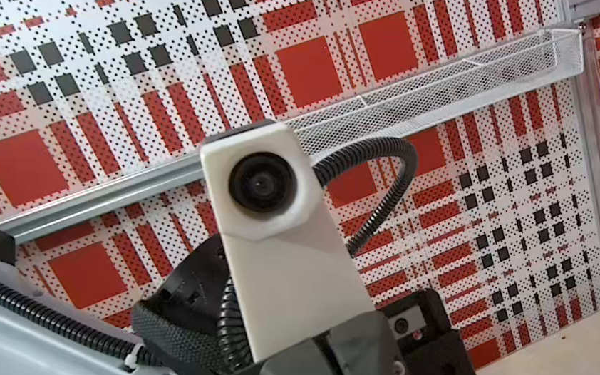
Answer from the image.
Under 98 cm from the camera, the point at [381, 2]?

Yes.

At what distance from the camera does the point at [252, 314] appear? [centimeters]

The point at [252, 314] sits 17.9 cm from the camera.

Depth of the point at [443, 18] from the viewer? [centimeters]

The point at [443, 18] lies at roughly 70.0 cm from the camera.

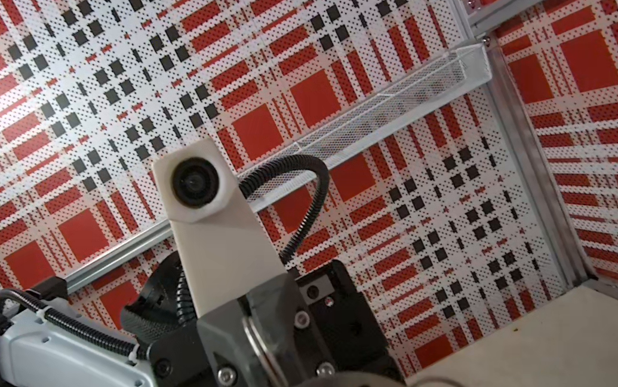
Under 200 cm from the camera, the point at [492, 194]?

Yes.

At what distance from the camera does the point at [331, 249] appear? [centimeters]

The point at [331, 249] sits 74.9 cm from the camera.

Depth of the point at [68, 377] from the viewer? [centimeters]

The point at [68, 377] lies at roughly 31.0 cm from the camera.

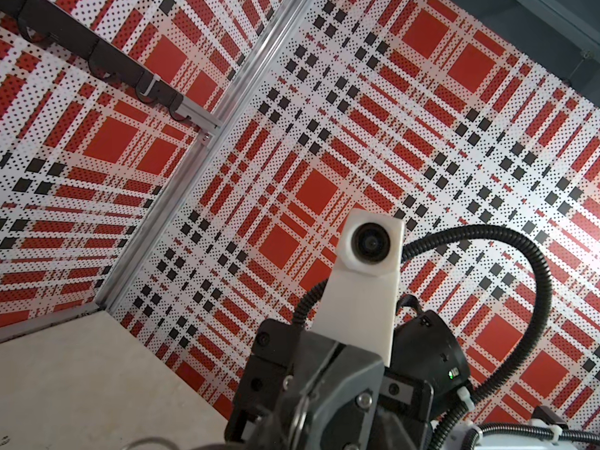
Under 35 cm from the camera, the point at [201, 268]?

No.

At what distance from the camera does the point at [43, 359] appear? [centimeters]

The point at [43, 359] sits 57.8 cm from the camera.

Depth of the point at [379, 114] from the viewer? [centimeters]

The point at [379, 114] lies at roughly 70.7 cm from the camera.

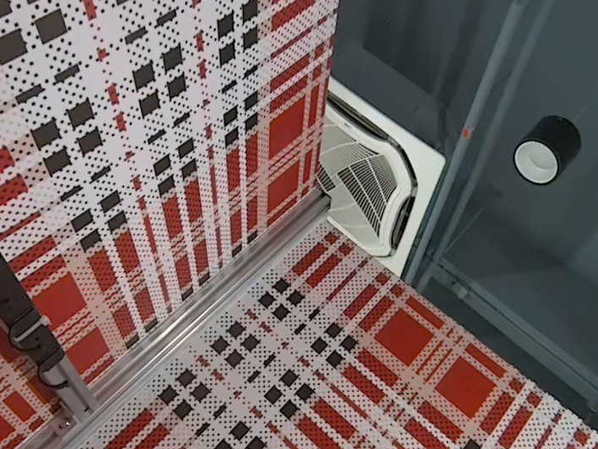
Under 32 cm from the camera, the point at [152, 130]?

No.

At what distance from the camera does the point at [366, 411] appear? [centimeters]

The point at [366, 411] sits 79.2 cm from the camera.

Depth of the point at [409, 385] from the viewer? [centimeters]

The point at [409, 385] lies at roughly 81.8 cm from the camera.

